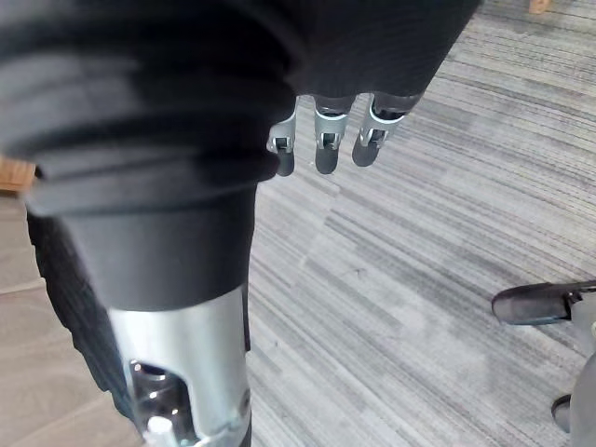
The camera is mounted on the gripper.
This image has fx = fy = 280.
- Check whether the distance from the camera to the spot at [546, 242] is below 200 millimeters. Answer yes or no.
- no
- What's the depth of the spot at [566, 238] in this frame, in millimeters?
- 487 millimeters or so.
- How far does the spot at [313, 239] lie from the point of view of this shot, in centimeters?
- It's about 76.5 centimeters away.
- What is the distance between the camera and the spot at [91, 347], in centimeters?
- Somewhere near 94.2 centimeters.
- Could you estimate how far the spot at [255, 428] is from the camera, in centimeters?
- Roughly 88.3 centimeters.
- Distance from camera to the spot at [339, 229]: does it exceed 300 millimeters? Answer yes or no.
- yes
